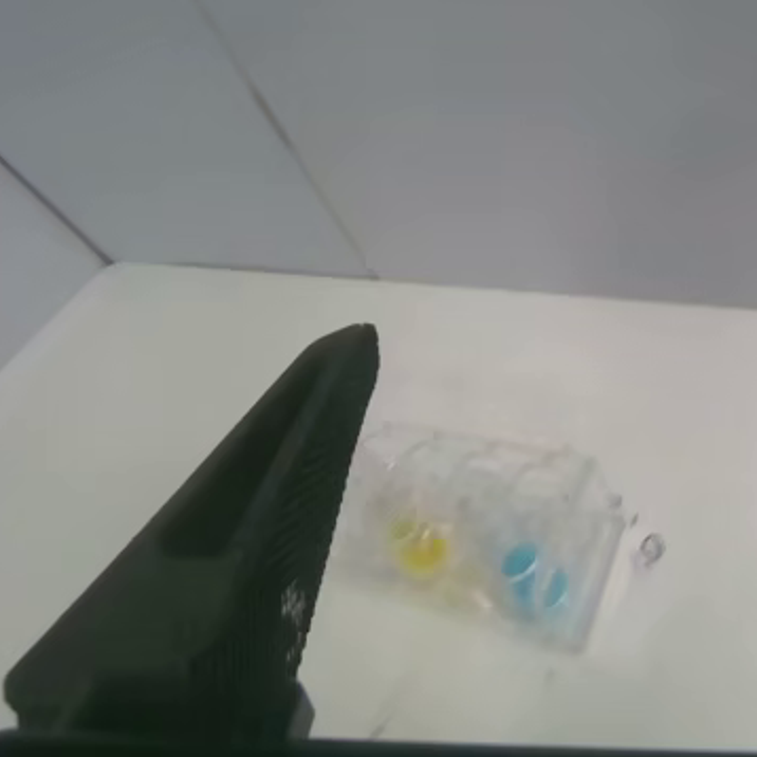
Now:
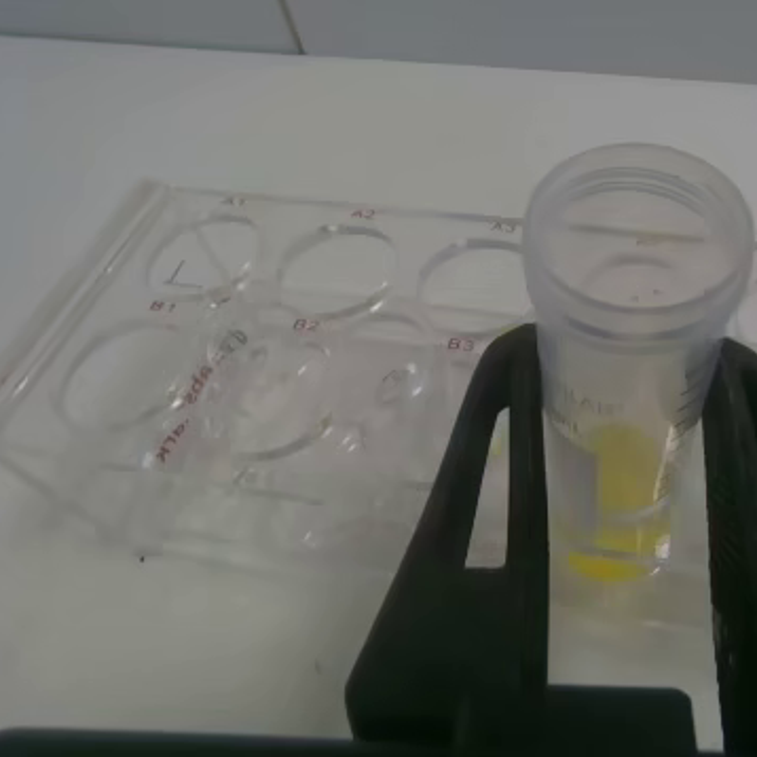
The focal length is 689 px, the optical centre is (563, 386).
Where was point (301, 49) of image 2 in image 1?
[372, 273]
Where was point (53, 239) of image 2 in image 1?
[248, 396]
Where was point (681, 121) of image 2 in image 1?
[555, 319]
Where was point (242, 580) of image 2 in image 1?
hidden
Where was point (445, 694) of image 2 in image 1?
on the gripper
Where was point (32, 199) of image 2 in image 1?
[241, 372]
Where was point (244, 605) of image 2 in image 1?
hidden
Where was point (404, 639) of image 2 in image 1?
on the gripper
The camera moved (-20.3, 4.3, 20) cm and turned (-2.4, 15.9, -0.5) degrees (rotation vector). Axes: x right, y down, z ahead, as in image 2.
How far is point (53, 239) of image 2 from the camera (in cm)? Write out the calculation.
In image 1: (248, 396)
Lens distortion: small
With the camera's turn undone = (248, 396) rotated by (2.4, -15.9, 0.5) degrees = (-25, 362)
Parallax in y = 362 − 239 = 123 px
Pixels from centre = 362 − 386 = -24 px
Depth = (focal length × move down − pixels from centre × move ahead) / parallax = (689 × 4.3 − (-24) × 20) / 123 = (2962.7 − (-480)) / 123 = 3442.7 / 123 = 28.0 cm
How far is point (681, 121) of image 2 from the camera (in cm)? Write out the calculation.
In image 1: (555, 319)
Lens distortion: small
With the camera's turn undone = (555, 319) rotated by (2.4, -15.9, 0.5) degrees = (358, 285)
Parallax in x = 358 − 681 = -323 px
Pixels from centre = 358 − 563 = -205 px
Depth = (focal length × move right − pixels from centre × move ahead) / parallax = (689 × (-20.3) − (-205) × 20) / (-323) = (-13986.7 − (-4100)) / (-323) = -9886.7 / (-323) = 30.6 cm
